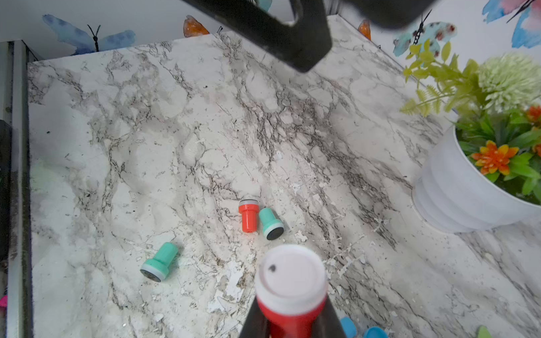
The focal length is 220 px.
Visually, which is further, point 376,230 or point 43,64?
point 43,64

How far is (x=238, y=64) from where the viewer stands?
0.48 metres

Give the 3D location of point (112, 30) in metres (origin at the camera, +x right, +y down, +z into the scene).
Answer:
(-0.332, -0.273, 0.508)

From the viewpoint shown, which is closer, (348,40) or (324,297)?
(324,297)

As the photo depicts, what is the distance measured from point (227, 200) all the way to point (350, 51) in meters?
0.47

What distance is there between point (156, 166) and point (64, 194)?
0.11 meters

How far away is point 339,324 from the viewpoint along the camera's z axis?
0.233ft

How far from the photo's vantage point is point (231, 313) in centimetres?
23.4

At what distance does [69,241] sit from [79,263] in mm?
31

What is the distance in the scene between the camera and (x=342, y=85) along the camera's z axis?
0.47 meters

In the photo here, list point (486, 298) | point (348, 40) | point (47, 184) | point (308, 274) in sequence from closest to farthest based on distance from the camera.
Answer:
point (308, 274)
point (486, 298)
point (47, 184)
point (348, 40)

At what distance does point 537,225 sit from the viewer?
1.025ft

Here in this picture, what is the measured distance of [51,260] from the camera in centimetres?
25.5

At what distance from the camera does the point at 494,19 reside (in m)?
0.39

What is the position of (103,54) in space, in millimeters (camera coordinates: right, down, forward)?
(-318, -204, 460)

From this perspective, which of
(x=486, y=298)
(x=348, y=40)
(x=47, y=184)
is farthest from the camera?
(x=348, y=40)

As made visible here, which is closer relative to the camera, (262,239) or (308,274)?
(308,274)

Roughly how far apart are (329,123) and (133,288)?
0.36 meters

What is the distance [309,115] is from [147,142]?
0.877ft

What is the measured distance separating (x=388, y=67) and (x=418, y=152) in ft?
0.80

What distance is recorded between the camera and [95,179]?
0.31m

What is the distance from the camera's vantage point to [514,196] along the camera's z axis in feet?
0.71

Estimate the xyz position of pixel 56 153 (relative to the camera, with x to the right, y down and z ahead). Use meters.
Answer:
(-0.295, -0.019, 0.331)
